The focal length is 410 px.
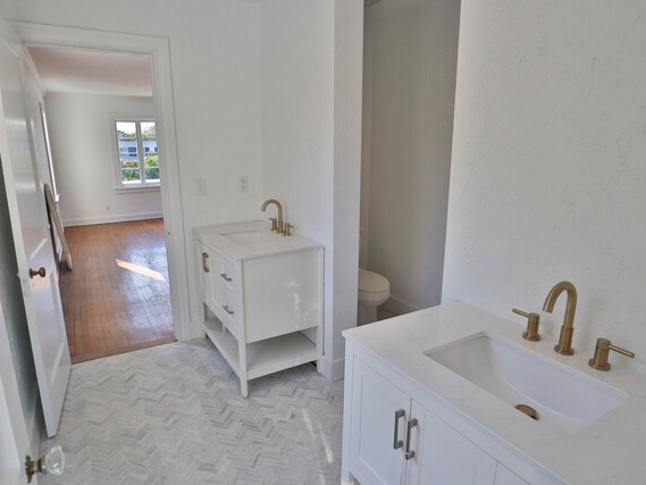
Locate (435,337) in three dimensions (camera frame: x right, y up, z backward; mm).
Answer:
(375, -319, -1388)

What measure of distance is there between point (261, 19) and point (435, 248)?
2.02 metres

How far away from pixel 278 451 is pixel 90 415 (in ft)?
3.52

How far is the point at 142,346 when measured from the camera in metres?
2.95

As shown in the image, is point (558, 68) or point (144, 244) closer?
point (558, 68)

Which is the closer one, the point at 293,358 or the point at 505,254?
the point at 505,254

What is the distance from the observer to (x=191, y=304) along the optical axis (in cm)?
303

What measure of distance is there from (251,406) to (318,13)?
7.14 feet

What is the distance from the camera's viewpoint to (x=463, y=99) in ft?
5.11

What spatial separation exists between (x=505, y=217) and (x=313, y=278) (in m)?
1.26

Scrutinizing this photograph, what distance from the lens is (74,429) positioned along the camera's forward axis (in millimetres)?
2088

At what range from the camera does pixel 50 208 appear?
373 centimetres

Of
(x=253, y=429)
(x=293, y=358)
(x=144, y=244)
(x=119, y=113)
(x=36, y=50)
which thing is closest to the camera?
(x=253, y=429)

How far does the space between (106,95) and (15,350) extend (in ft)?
22.2

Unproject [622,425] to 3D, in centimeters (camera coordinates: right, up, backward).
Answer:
(69, -42, -97)

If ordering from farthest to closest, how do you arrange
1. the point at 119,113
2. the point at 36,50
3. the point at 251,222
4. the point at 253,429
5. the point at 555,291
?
the point at 119,113 → the point at 36,50 → the point at 251,222 → the point at 253,429 → the point at 555,291

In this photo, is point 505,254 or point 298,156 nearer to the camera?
point 505,254

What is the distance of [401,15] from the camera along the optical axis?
3064 millimetres

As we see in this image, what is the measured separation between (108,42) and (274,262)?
168 centimetres

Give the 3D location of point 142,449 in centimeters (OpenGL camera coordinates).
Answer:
(-86, -99, -196)

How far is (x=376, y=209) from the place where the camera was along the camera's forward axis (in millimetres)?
3566

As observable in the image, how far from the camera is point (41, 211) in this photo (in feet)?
7.77

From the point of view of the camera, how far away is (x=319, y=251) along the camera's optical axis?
8.02 feet
